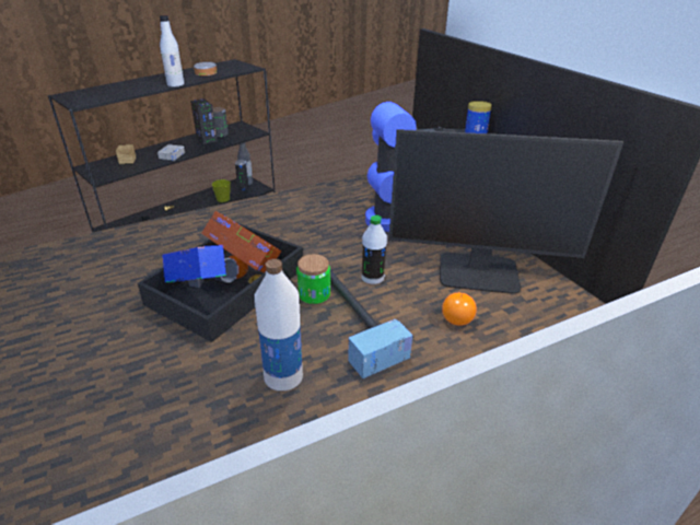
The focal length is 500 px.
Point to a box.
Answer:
(194, 264)

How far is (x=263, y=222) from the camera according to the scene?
1.704 metres

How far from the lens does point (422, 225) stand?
4.632 ft

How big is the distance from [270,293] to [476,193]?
2.149ft

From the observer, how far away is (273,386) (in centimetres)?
109.8

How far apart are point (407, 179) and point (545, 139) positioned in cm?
34.4

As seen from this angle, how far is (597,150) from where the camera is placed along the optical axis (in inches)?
48.34

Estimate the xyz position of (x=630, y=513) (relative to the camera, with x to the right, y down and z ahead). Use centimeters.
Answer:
(58.6, 52.6, 108.1)

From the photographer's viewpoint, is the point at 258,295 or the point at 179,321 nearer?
the point at 258,295

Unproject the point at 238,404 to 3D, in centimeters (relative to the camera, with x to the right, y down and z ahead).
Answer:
(-23.9, 30.5, 106.8)

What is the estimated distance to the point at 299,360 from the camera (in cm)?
108.4

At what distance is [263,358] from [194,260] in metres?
0.320

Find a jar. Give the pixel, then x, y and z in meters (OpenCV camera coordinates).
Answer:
(313,279), at (-0.096, 0.044, 1.295)

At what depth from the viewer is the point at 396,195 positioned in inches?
53.96

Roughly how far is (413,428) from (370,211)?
1262 millimetres

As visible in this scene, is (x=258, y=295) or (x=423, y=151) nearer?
(x=258, y=295)

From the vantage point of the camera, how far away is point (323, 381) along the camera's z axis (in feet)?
3.696

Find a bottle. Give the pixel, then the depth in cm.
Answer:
(279,329), 99.9 cm

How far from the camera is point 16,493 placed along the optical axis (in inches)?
34.92

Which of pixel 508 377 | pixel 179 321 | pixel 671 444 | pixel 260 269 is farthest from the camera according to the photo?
pixel 260 269
